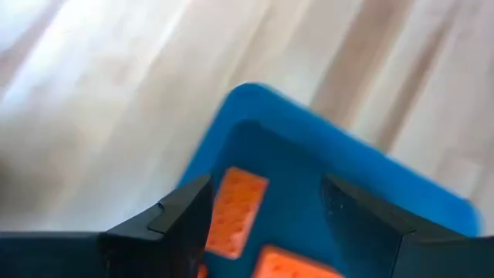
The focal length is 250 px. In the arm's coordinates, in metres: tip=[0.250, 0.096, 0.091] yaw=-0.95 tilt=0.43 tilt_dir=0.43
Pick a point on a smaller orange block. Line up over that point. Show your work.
Smaller orange block: pixel (242, 188)
Going straight down, the gripper lands at: (253, 174)
Gap right in the picture ≈ -0.008 m
Gap up in the picture ≈ -0.010 m
Picture right, in the arm's axes = (cos(yaw), sin(yaw)) = (cos(-0.95), sin(-0.95)) = (0.582, -0.813)
Picture up, in the arm's axes = (-sin(yaw), cos(yaw)) = (0.813, 0.582)
Move = gap right × picture right + gap up × picture up = -0.008 × (0.582, -0.813) + (-0.010) × (0.813, 0.582) = (-0.013, 0.001) m
Target = tip + move = (0.250, 0.096) + (-0.013, 0.001) = (0.237, 0.097) m
Length of the move = √((-0.013)² + 0.001²) = 0.013 m
Lined up to begin with (within 0.02 m)? 0.013 < 0.02, so yes
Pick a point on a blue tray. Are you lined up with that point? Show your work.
Blue tray: pixel (268, 138)
Going straight down, the gripper lands at: (253, 174)
Gap right in the picture ≈ 0.015 m
Gap up in the picture ≈ 0.029 m
Picture right, in the arm's axes = (cos(yaw), sin(yaw)) = (cos(-0.95), sin(-0.95)) = (0.582, -0.813)
Picture up, in the arm's axes = (-sin(yaw), cos(yaw)) = (0.813, 0.582)
Move = gap right × picture right + gap up × picture up = 0.015 × (0.582, -0.813) + 0.029 × (0.813, 0.582) = (0.032, 0.005) m
Target = tip + move = (0.250, 0.096) + (0.032, 0.005) = (0.282, 0.101) m
Length of the move = √(0.032² + 0.005²) = 0.032 m
Lined up (within 0.02 m)? 0.032 ≥ 0.02, so no
